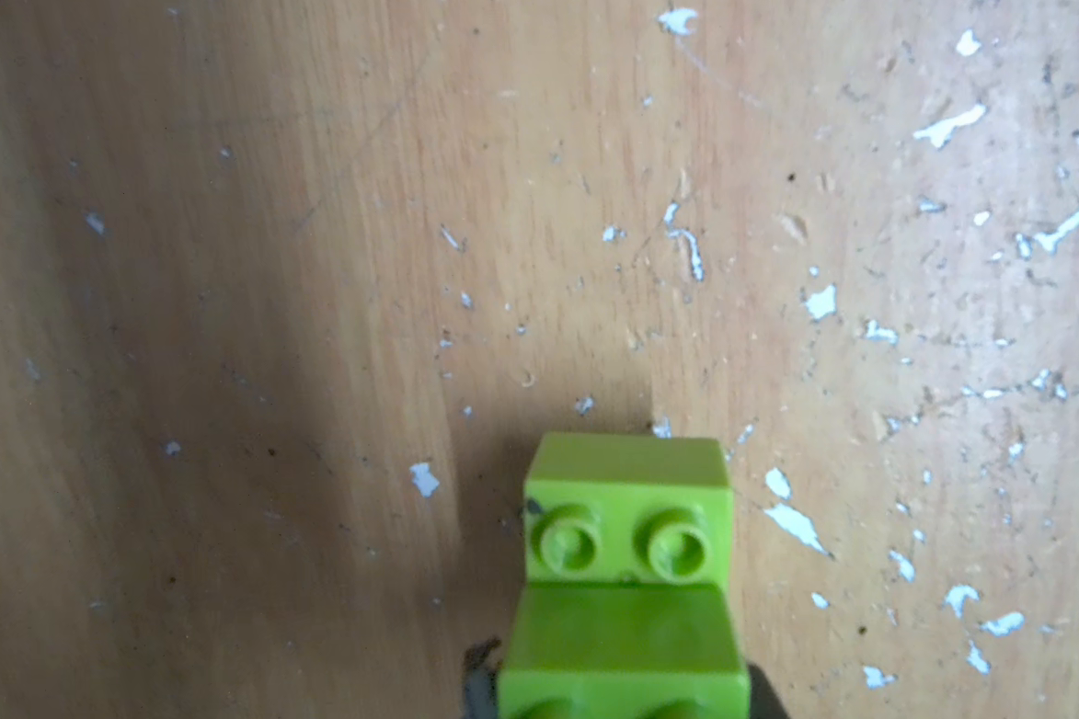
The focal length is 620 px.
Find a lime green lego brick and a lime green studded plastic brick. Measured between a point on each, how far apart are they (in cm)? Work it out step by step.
Lime green lego brick: at (624, 496), depth: about 8.9 cm
Lime green studded plastic brick: at (624, 677), depth: about 7.3 cm
Gap across the image: about 1.6 cm
Depth gap = 8.9 - 7.3 = 1.6 cm
Straight-line distance = sqrt(gap across the image^2 + depth gap^2) = sqrt(1.6^2 + 1.6^2) = 2.3 cm
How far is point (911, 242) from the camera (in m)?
0.119
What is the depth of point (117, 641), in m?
0.148
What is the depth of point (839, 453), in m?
0.129
